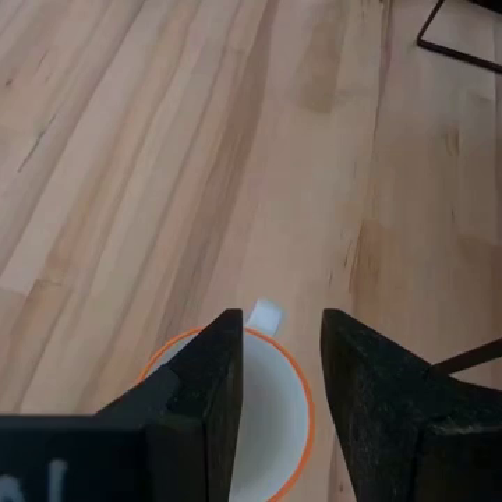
how far do the fingers have to go forward to get to the orange mug near <286, 417>
Answer in a sentence. The orange mug near <286, 417> is 7.9 centimetres ahead.
by how far is the orange mug near <286, 417> above or below the gripper axis in the wrist cam image
Tell me briefly. A correction of 9.0 centimetres down.
